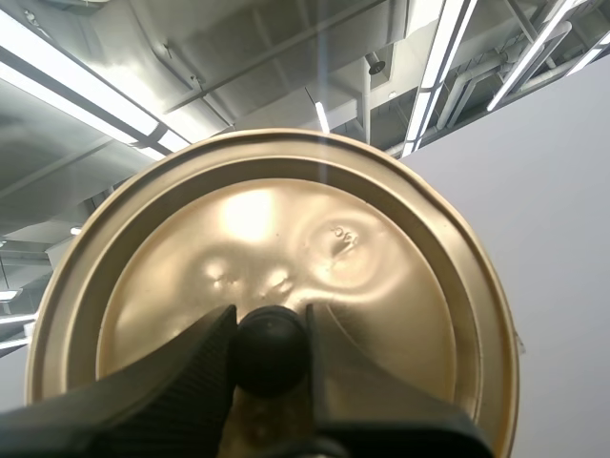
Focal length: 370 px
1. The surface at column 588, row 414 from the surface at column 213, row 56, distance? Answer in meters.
1.973
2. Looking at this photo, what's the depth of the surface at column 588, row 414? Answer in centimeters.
37.8
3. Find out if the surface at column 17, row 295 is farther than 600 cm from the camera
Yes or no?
no
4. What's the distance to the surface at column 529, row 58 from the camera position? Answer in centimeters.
245.2
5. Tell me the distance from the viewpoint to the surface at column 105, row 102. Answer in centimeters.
105.5
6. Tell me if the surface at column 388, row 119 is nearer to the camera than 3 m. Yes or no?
no
